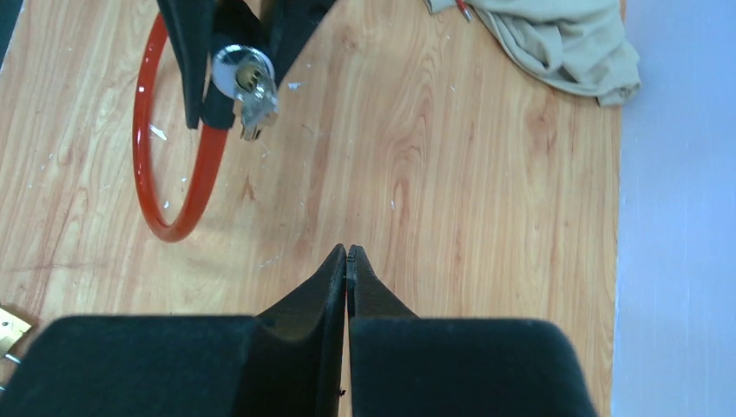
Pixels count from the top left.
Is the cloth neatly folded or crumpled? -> Crumpled
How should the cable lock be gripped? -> Firmly, around the thick loop
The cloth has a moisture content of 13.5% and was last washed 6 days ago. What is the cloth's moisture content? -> The cloth's moisture content is 13.5%.
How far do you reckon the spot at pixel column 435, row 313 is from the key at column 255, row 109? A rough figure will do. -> 33 cm
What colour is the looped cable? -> Orange-red
